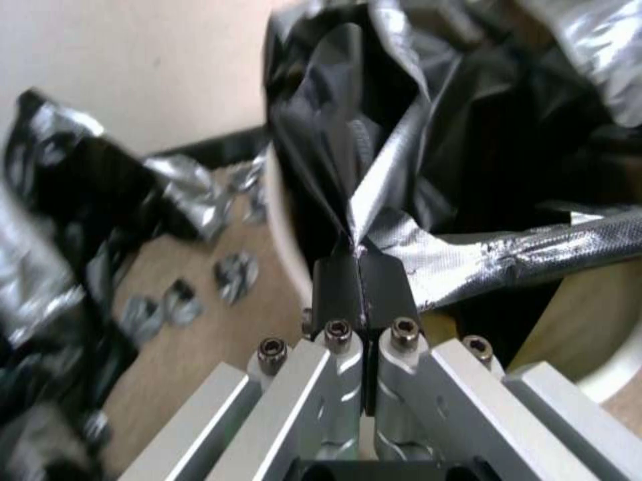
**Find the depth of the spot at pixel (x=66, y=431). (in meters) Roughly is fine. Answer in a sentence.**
From the lens, the spot at pixel (x=66, y=431) is about 0.35 meters away.

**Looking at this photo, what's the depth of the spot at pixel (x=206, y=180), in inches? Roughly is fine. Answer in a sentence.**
Measured from the camera, the spot at pixel (x=206, y=180) is 18 inches away.

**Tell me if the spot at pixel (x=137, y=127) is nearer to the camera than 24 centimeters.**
nope

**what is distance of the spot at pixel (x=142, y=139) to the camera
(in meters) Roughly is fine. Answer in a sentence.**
The spot at pixel (x=142, y=139) lies at roughly 0.53 meters from the camera.

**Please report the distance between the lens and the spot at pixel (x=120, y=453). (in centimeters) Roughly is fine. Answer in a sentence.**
The camera sees the spot at pixel (x=120, y=453) at a depth of 39 centimeters.

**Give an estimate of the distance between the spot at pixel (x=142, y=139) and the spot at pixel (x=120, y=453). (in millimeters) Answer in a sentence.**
The Euclidean distance from the spot at pixel (x=142, y=139) to the spot at pixel (x=120, y=453) measures 350 millimeters.

